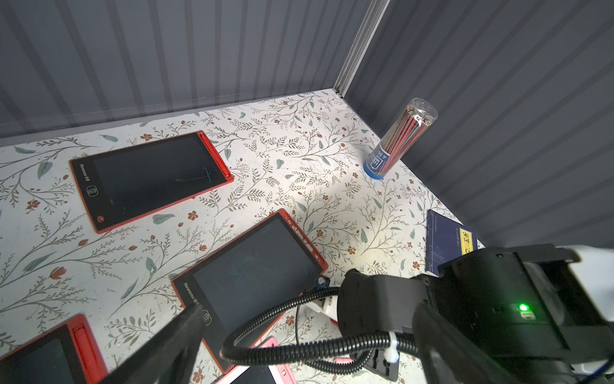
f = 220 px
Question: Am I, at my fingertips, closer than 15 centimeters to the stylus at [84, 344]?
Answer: No

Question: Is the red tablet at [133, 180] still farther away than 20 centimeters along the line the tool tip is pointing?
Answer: Yes

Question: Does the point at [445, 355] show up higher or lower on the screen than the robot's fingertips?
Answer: Lower

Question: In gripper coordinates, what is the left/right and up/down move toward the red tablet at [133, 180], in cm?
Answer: 30 centimeters to the left / 7 centimeters down

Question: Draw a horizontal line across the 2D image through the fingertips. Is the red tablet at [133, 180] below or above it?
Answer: Above

